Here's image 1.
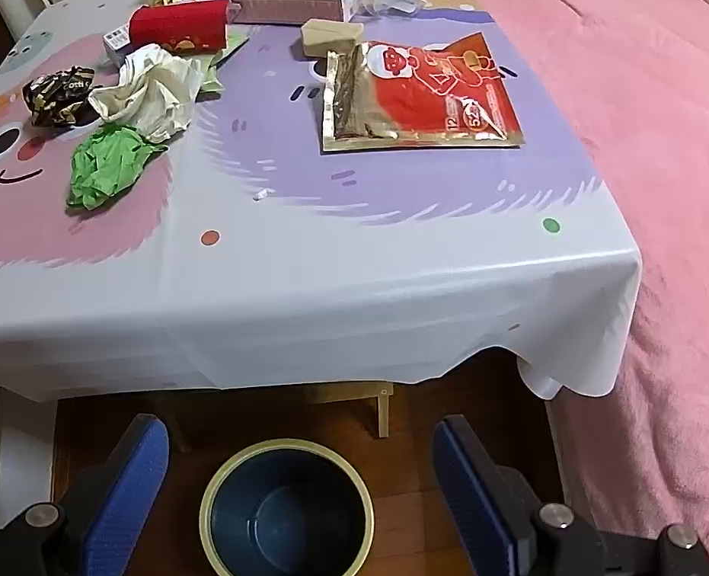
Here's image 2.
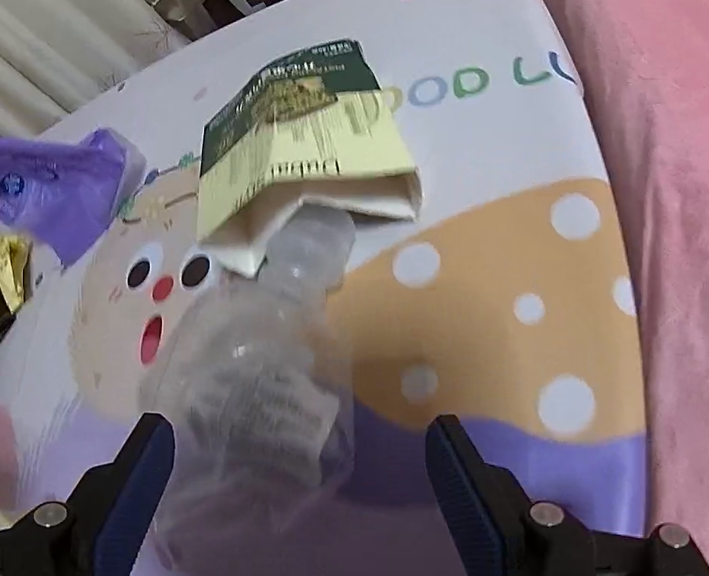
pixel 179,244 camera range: 228 millimetres
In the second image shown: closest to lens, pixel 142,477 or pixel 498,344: Pixel 142,477
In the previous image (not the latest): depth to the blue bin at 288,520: 782 millimetres
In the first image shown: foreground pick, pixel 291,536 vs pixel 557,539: Pixel 557,539
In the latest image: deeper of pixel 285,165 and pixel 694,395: Pixel 694,395
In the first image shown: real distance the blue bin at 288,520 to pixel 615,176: 768 millimetres
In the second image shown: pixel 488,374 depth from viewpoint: 139 millimetres
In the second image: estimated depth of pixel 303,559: 135 millimetres
